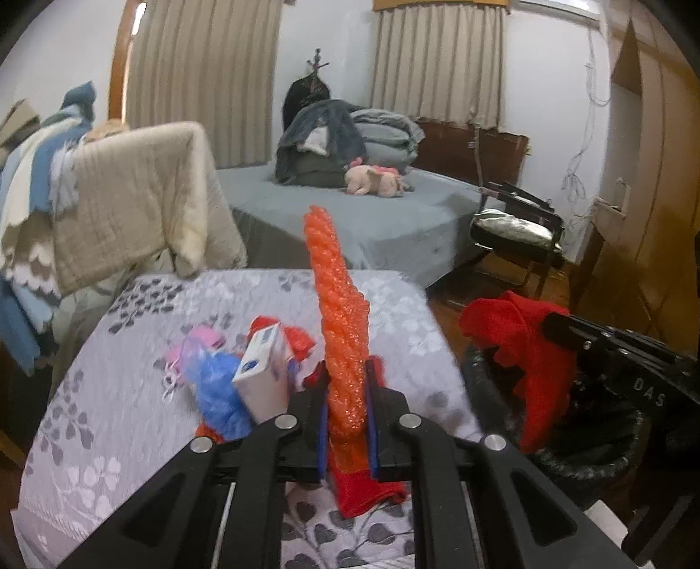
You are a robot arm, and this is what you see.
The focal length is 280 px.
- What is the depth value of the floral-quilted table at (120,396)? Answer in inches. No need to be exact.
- 9 in.
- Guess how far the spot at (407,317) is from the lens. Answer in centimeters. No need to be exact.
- The depth is 42 cm.
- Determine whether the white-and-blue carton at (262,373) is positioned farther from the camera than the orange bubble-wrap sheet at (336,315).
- yes
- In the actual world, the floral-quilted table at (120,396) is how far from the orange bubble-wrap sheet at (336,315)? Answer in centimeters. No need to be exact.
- Approximately 32 cm.
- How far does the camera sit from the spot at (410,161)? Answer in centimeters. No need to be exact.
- Its depth is about 145 cm.
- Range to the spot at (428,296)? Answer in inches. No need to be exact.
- Estimated at 56 in.
